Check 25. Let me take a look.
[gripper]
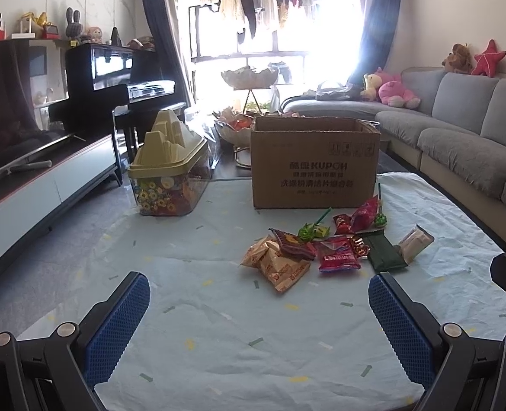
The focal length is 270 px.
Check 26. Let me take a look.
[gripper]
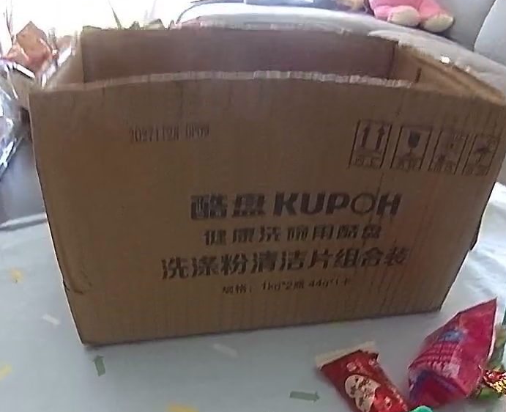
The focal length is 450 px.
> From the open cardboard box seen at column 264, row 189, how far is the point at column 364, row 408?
11.5cm.
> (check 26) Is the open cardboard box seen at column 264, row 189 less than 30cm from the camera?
Yes.
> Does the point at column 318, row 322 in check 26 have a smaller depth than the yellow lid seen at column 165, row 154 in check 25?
Yes.
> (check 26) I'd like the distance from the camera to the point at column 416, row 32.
194.3cm.
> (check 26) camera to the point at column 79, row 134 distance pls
17.3cm.
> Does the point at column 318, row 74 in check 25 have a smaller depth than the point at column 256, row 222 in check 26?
No.
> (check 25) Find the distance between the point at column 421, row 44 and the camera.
210.6cm.
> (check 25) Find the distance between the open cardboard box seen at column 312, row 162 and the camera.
44.9cm.
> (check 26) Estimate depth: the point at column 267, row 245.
22.1cm.
